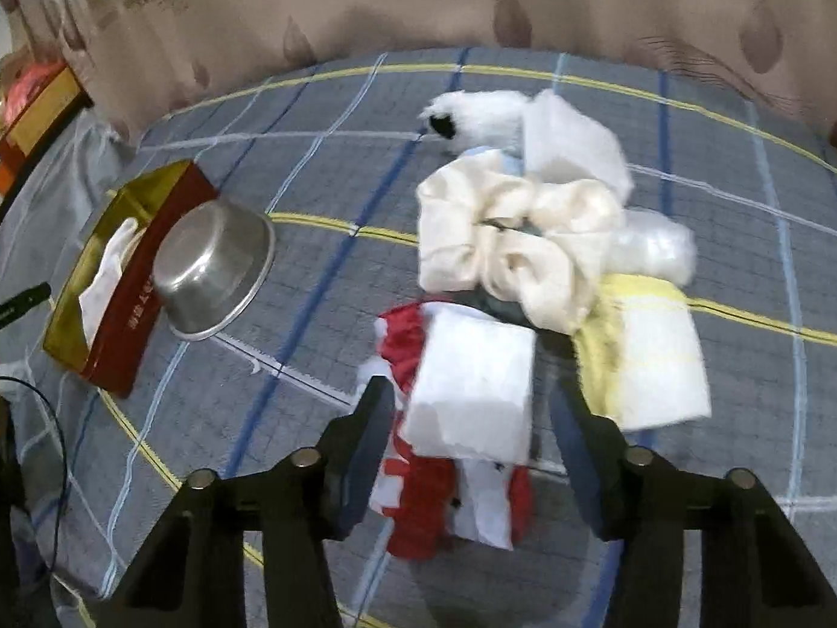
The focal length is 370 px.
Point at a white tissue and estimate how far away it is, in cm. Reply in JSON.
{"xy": [469, 406], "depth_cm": 14.6}
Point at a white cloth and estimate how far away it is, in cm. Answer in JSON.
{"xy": [566, 147], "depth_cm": 19.1}
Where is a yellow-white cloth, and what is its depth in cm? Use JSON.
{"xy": [472, 207], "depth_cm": 16.5}
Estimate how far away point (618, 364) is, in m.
0.149
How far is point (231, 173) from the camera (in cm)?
32.8
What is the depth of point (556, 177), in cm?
19.5
